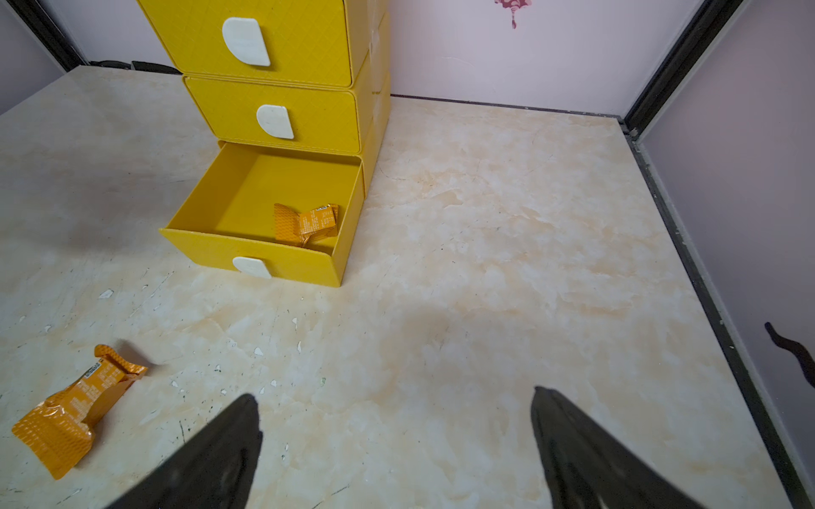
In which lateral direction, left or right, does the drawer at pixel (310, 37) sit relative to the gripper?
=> left
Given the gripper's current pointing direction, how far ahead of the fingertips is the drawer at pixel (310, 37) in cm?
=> 22.8 cm
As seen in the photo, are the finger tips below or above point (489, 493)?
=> above
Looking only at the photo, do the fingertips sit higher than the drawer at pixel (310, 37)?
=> no
